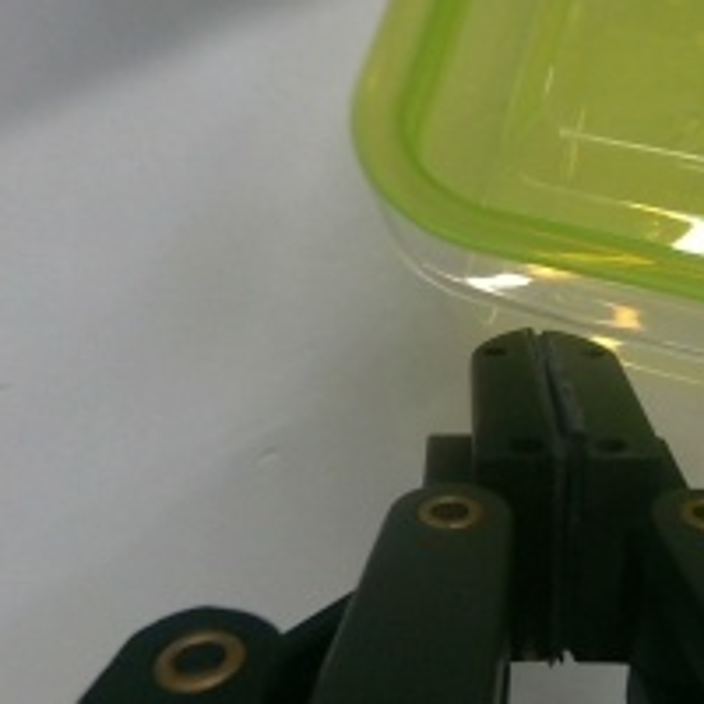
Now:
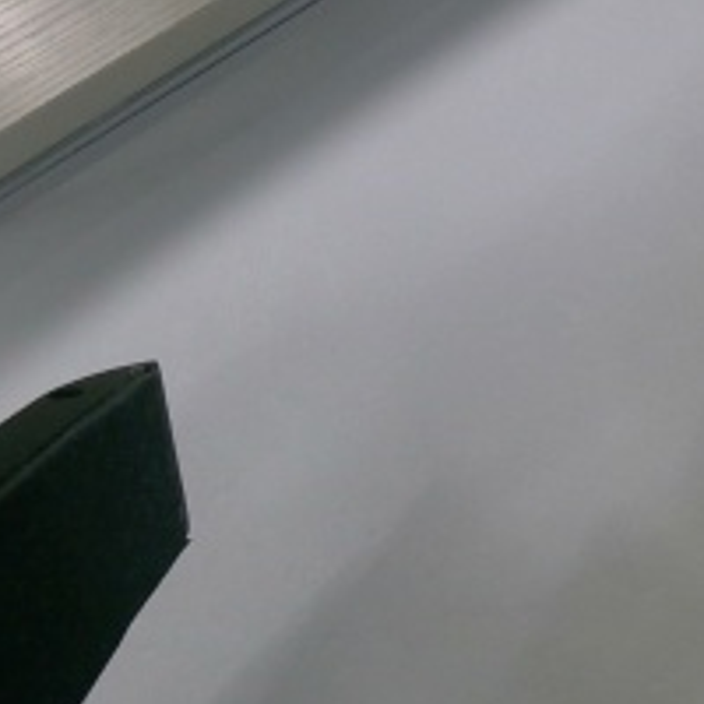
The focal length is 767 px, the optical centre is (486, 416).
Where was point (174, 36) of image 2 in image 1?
out of view
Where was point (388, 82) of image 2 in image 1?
out of view
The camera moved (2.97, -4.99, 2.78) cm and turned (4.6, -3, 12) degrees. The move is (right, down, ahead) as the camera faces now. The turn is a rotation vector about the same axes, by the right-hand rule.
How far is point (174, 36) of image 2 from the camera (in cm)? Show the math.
In image 1: out of view, so can't triangulate
Depth ≈ 18.1 cm
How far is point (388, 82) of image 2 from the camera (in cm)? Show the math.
In image 1: out of view, so can't triangulate
Depth ≈ 18.7 cm
